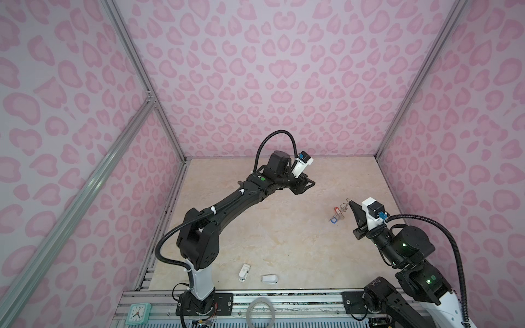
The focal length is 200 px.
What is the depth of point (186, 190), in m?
1.09
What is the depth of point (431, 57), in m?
0.81
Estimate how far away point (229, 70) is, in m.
0.89
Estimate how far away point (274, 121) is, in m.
1.08
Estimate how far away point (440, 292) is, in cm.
46.5
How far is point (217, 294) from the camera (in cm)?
76.8
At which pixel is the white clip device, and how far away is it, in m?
(243, 273), 0.785 m
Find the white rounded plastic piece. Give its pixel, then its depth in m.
(268, 278), 0.786 m
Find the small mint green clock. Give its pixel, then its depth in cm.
(143, 309), 72.0 cm
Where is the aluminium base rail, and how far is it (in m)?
(306, 307), 0.744 m
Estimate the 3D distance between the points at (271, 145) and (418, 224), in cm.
82.9
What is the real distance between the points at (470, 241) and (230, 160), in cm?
111.0
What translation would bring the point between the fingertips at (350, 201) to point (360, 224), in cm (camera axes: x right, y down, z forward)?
1.3, 6.3, -4.3
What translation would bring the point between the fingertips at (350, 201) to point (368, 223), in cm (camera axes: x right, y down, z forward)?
0.9, 4.6, -10.1
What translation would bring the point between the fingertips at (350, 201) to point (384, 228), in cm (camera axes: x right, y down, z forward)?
5.5, 6.1, -9.5
